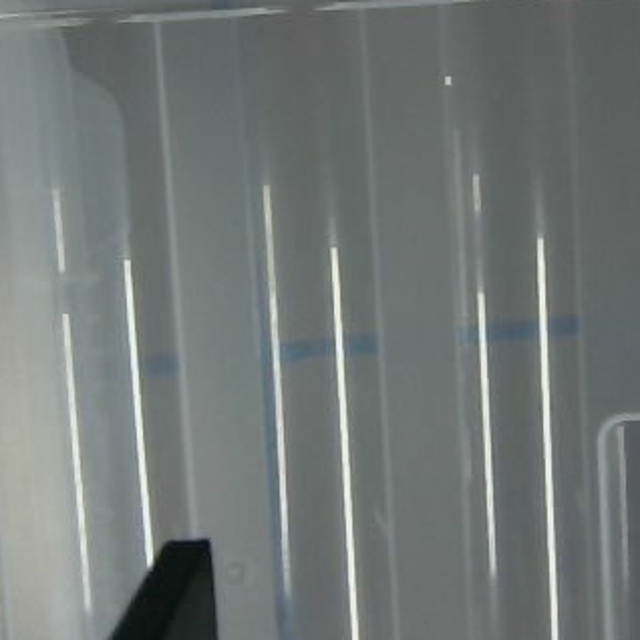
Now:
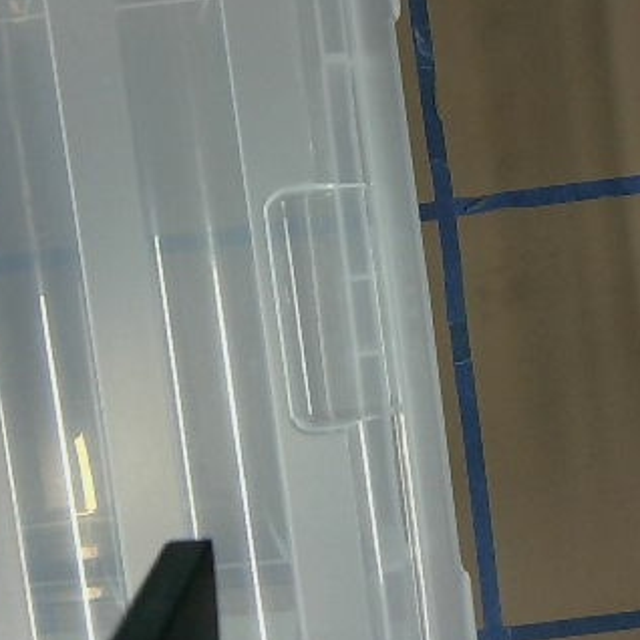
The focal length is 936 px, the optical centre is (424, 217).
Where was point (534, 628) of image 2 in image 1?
out of view
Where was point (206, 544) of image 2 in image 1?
on the gripper
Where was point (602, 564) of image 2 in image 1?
out of view
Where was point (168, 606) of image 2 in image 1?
on the gripper
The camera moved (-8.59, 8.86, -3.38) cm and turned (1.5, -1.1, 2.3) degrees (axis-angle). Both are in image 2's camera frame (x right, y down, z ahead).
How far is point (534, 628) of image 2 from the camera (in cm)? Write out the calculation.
In image 1: out of view, so can't triangulate
Depth by eye ≈ 51.8 cm
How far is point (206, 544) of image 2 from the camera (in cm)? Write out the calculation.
In image 1: it moves with the camera, so can't triangulate
Depth by eye ≈ 14.5 cm
